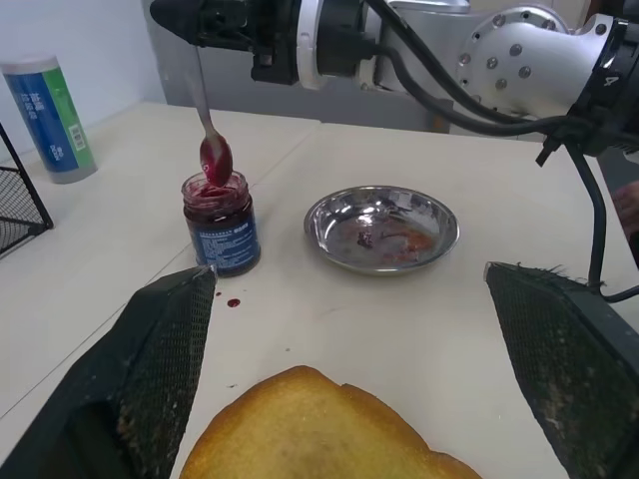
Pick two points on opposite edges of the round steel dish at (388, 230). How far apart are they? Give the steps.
Physical size ~ 13.7 cm
Endpoints: (305, 230), (458, 230)
Size in the image = 458 - 305 = 153 px
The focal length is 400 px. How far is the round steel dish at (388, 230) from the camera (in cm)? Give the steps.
Depth = focal length * physical size / size in the image = 400 * 13.7 / 153 = 35.8 cm
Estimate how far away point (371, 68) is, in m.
0.223
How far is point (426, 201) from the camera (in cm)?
38.8
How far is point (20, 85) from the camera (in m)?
0.436
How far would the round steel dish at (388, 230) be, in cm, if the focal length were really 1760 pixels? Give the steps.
Depth = focal length * physical size / size in the image = 1760 * 13.7 / 153 = 157.6 cm
